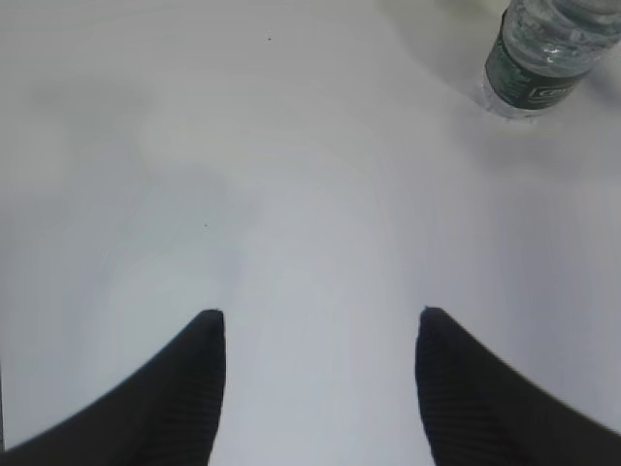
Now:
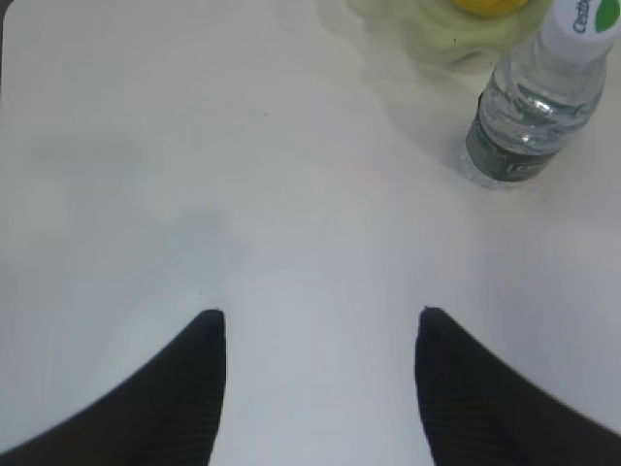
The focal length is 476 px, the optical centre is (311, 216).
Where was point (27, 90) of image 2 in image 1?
[24, 19]
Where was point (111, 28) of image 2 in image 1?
out of view
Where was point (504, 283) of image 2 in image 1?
[519, 216]
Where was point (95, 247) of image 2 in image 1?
[102, 181]
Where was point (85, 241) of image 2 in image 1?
[92, 175]
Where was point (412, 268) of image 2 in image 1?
[425, 201]
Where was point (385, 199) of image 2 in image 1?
[398, 130]
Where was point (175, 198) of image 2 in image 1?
[180, 131]
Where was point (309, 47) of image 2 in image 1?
out of view
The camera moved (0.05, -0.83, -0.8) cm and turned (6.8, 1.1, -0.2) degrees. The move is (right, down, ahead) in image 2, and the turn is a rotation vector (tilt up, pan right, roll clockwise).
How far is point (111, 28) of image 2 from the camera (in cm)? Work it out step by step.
Same point in image 1: out of view, so can't triangulate
Depth by eye ≈ 47.5 cm
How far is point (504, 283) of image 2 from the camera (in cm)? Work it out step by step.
Same point in image 1: (519, 216)
Lens distortion: small
Without the rotation = (519, 216) rotated by (-6.8, -1.1, 0.2) degrees = (510, 273)
Shift in y = 273 - 283 = -10 px
Pixels from centre = 273 - 216 = 57 px
Depth = (focal length · move down - pixels from centre · move ahead) / shift = (476 · (-0.83) - 57 · (-0.8)) / (-10) = (-395.08 - (-45.6)) / (-10) = -349.48 / (-10) = 34.9 cm
